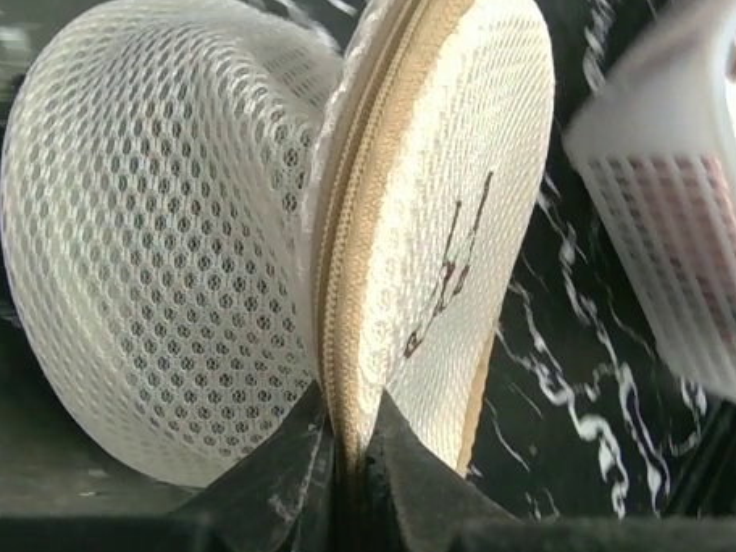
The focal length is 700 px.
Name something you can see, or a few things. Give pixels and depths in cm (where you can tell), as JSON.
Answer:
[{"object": "drum wall", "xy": [158, 226], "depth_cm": 16.2}, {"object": "tan zipper band", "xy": [373, 160]}]

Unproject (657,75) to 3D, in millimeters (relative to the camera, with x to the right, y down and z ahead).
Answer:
(134, -93, 328)

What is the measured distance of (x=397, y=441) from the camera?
104 mm

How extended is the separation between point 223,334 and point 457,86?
0.079 m

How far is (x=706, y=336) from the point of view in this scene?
0.396 metres

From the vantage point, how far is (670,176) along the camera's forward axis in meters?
0.338

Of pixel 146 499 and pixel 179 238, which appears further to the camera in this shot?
pixel 146 499

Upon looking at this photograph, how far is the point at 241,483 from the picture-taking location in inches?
3.45

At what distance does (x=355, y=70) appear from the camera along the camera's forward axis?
0.354 ft

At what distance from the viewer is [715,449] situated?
511 mm

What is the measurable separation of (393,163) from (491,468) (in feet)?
0.918

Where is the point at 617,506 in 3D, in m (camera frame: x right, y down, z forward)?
(0.154, 0.142, 0.424)

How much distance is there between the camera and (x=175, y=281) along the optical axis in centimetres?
16.2

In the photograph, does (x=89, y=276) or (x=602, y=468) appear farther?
(x=602, y=468)

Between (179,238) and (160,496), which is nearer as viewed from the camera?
(179,238)

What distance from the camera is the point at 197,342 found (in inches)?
6.45

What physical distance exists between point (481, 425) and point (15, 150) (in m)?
0.248
